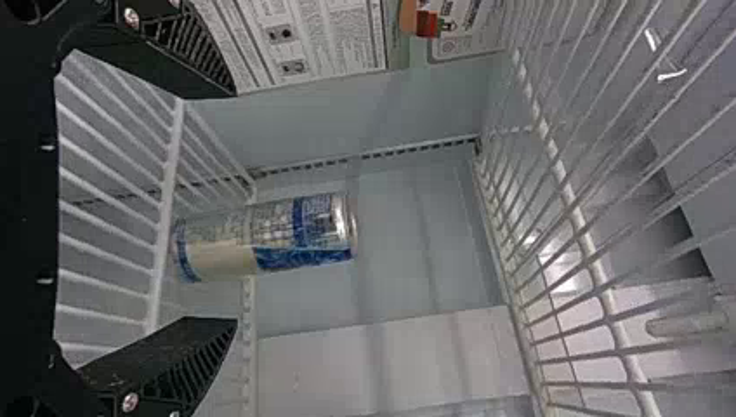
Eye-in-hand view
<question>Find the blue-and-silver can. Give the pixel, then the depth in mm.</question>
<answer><268, 235>, 263 mm</answer>
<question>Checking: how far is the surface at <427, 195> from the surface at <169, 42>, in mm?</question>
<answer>Around 362 mm</answer>
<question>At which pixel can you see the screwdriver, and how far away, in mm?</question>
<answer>Not in view</answer>
